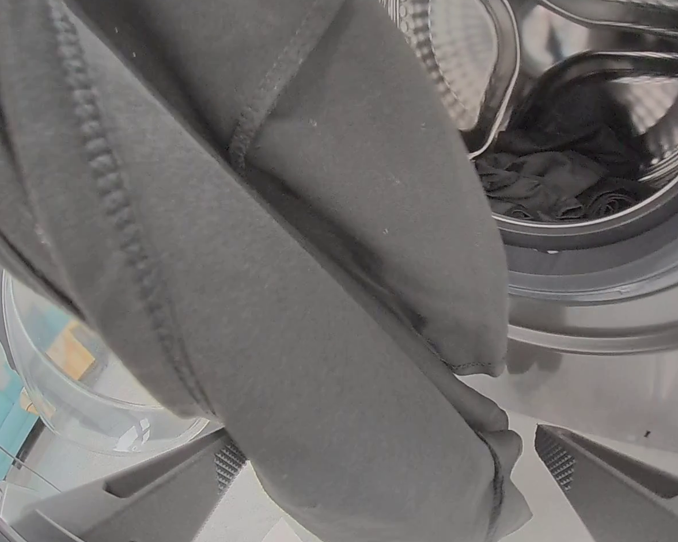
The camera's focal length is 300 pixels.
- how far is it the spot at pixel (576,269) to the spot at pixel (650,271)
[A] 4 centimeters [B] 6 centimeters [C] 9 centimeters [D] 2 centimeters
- B
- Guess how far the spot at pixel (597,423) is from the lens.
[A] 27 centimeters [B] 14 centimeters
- A
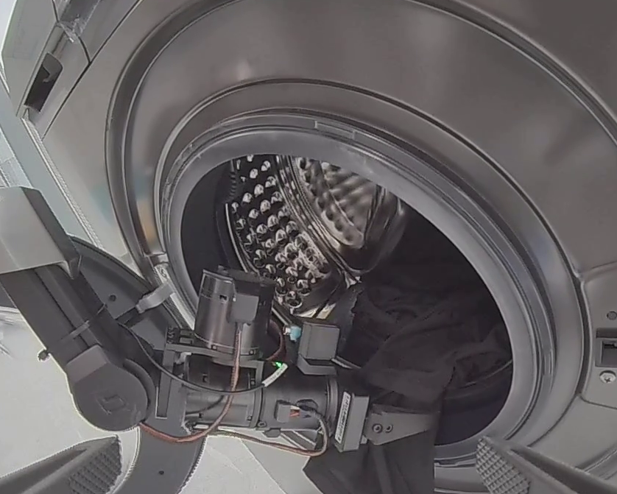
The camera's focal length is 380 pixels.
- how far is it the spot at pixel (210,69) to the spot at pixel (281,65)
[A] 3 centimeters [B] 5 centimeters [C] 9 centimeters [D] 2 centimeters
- B
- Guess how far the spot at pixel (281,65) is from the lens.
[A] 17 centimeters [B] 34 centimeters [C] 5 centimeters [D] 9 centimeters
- A
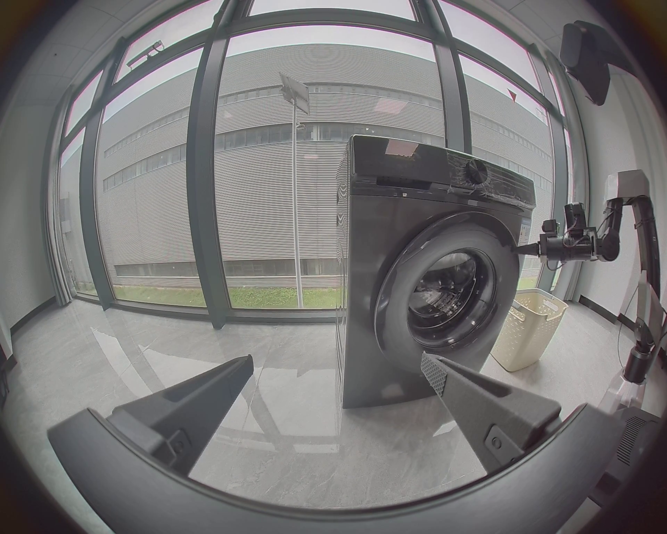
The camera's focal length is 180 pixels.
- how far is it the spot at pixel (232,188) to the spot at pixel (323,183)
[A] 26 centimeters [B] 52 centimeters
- B
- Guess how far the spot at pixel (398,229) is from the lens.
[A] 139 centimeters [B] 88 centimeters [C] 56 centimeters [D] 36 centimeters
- D
